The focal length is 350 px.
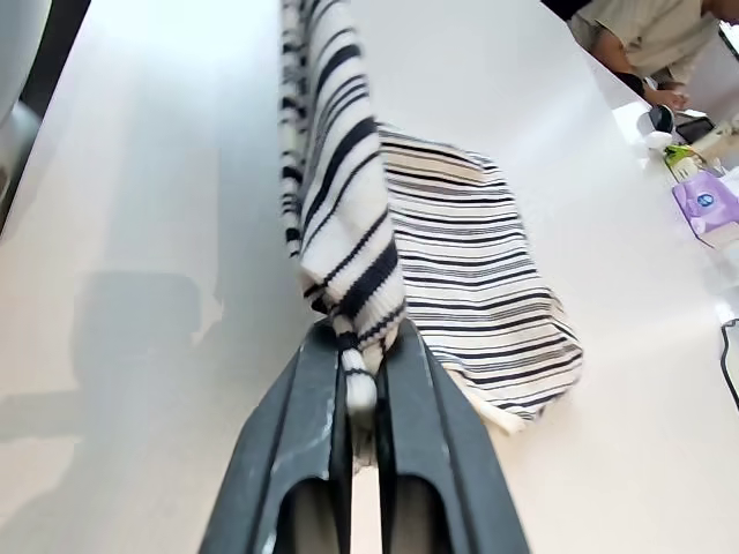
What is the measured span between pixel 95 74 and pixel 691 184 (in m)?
0.945

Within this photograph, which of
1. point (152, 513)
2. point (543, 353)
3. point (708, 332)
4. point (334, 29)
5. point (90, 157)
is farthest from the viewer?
point (708, 332)

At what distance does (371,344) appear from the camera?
0.073 m

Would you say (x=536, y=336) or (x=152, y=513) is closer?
(x=152, y=513)

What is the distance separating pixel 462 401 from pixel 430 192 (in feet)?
0.846

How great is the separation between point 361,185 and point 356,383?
1.65 inches

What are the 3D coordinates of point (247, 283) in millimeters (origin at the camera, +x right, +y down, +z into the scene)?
(-67, -8, 195)

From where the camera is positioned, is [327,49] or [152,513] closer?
[327,49]

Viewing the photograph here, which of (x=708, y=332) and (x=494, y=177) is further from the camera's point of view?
(x=708, y=332)

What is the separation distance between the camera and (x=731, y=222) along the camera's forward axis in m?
0.642

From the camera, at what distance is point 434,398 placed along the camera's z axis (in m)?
0.064

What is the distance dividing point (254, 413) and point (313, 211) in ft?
0.152

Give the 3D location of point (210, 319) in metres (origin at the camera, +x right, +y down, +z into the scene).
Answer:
(-0.081, 0.011, 0.179)

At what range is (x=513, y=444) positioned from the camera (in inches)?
8.96

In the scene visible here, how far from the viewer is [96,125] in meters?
0.195

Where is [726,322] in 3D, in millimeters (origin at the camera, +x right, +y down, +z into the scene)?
(548, 38, 530)

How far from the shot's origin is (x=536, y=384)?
25.4 cm

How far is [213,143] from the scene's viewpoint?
0.224 meters

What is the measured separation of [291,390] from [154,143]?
21.0 centimetres

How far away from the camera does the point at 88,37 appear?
216 mm

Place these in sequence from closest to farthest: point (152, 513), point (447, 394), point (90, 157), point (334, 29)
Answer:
point (447, 394) → point (334, 29) → point (152, 513) → point (90, 157)

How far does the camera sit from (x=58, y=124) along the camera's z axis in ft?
0.607

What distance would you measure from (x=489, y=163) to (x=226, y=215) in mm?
276
